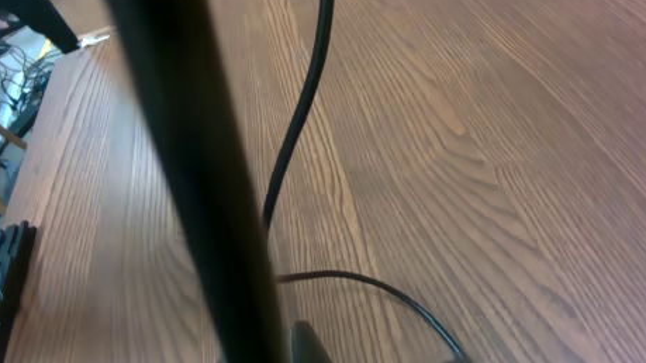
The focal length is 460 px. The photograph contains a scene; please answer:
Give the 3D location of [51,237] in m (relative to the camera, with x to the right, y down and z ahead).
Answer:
(-0.314, 0.064, 0.503)

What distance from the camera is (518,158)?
41.5 cm

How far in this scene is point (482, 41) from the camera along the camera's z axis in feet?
1.706

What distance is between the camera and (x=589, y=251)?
1.154 ft

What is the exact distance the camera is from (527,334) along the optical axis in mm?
326

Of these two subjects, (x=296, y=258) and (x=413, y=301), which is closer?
(x=413, y=301)

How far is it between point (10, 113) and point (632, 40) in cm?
275.4

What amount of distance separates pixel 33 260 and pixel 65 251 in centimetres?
4.2

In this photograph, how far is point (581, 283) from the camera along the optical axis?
0.339 meters

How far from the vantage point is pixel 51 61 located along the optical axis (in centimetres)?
266.5

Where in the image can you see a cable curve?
(408, 300)

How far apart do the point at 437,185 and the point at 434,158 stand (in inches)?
1.25

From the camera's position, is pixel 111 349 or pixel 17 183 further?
pixel 17 183

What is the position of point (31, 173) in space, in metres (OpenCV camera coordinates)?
(-0.395, -0.010, 0.586)

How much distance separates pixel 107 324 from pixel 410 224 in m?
0.293

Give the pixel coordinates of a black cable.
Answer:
(308,86)

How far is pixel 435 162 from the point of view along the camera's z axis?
43.4 centimetres

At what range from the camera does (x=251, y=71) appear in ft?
1.963
